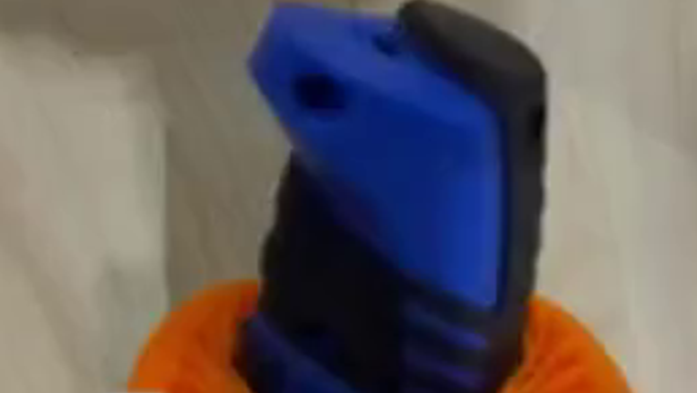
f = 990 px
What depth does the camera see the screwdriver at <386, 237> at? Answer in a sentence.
The screwdriver at <386, 237> has a depth from the camera of 6 inches.
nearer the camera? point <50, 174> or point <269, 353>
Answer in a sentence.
In this photo, of point <50, 174> and point <269, 353>, the one closer to the camera is point <269, 353>.
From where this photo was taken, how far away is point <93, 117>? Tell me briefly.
The camera sees point <93, 117> at a depth of 12 inches.
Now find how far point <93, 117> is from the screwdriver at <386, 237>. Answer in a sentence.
Taking depth into account, the screwdriver at <386, 237> and point <93, 117> are 7 inches apart.
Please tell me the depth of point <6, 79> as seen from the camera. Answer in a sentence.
From where the picture was taken, point <6, 79> is about 12 inches away.
